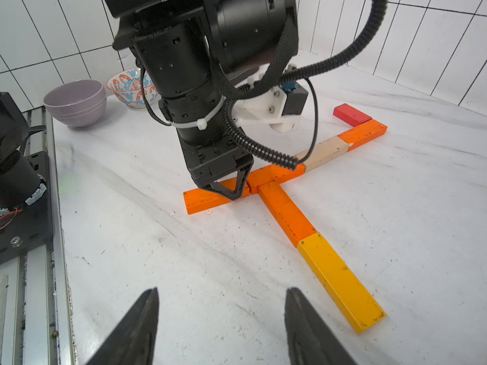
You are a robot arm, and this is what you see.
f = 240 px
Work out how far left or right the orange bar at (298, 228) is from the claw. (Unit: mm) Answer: Right: 89 millimeters.
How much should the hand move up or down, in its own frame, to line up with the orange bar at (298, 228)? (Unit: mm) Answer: Down: 99 millimeters.
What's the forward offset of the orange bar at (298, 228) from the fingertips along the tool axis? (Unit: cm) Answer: Approx. 15.8 centimeters.
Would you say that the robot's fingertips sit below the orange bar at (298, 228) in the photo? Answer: Yes.
